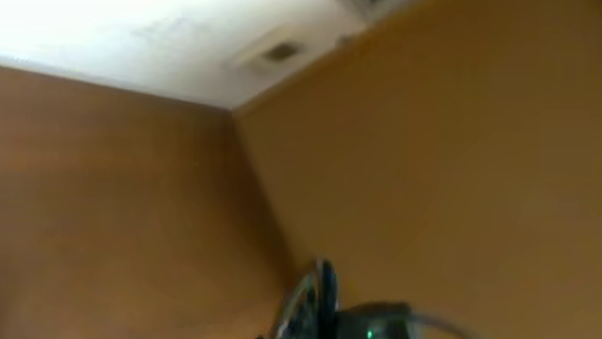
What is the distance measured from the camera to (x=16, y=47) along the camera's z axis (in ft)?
2.146

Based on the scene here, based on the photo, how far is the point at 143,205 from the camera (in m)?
0.794

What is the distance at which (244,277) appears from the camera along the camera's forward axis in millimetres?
933

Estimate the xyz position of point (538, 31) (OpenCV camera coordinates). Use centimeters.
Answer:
(43.6, -25.4, 91.7)

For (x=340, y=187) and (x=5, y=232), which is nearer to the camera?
(x=5, y=232)

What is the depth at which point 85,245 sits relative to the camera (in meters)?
0.667

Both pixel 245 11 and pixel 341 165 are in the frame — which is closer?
pixel 245 11

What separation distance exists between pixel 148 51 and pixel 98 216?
25.7 centimetres

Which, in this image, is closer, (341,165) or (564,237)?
(564,237)

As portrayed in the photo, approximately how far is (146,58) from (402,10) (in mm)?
519

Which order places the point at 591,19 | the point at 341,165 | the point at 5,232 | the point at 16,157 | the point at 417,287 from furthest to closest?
the point at 341,165, the point at 417,287, the point at 591,19, the point at 16,157, the point at 5,232

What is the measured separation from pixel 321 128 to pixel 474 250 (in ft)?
1.308

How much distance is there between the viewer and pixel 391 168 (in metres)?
1.042

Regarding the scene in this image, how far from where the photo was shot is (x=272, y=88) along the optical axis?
3.779 feet

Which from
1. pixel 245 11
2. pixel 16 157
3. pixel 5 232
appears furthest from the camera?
pixel 245 11

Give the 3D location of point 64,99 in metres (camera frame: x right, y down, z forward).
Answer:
(-0.332, -0.099, 0.752)

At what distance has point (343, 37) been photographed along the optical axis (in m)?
1.045

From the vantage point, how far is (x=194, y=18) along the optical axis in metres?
0.756

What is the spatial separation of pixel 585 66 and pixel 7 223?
2.977ft

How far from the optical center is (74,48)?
2.320 feet

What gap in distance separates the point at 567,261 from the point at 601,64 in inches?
13.90

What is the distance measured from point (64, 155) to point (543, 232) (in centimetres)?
78.9

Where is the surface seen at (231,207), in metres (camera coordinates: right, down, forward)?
(-0.130, 0.071, 1.002)
